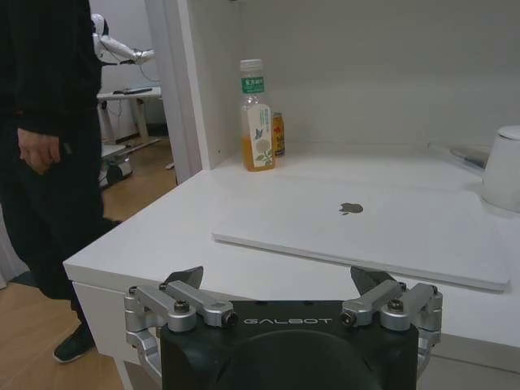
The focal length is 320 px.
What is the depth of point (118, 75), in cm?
398.5
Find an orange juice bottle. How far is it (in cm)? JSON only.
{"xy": [257, 126], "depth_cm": 59.3}
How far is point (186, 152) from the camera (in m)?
0.949
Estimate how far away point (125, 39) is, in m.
4.286
